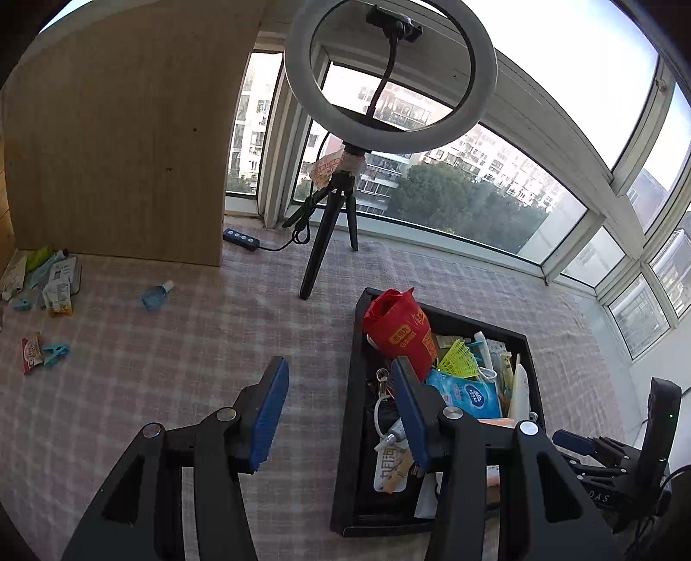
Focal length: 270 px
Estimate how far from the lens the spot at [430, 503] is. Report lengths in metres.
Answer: It's roughly 0.205 metres from the lens.
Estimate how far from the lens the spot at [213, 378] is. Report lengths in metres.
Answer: It's roughly 0.278 metres from the lens.
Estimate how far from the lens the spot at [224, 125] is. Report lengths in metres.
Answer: It's roughly 0.251 metres from the lens.
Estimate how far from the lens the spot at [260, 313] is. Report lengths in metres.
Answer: It's roughly 0.354 metres from the lens.
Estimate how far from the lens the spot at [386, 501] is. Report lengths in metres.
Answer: It's roughly 0.216 metres from the lens.
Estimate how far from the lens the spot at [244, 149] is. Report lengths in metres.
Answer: It's roughly 0.399 metres from the lens.
